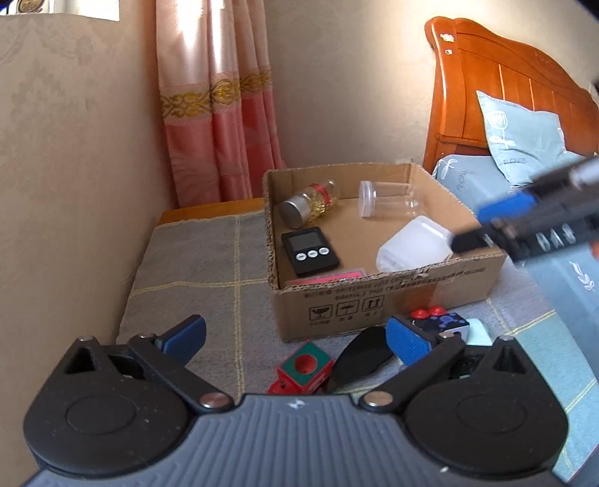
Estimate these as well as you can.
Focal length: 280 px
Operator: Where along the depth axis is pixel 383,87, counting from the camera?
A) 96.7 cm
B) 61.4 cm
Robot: A
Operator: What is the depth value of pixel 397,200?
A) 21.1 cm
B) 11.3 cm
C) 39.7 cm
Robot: C
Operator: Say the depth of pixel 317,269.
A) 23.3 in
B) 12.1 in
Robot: B
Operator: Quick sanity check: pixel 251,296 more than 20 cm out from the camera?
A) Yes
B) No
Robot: A
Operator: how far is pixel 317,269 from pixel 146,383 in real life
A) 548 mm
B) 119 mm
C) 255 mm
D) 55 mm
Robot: C
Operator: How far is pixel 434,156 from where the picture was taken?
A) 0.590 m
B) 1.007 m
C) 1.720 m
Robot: B
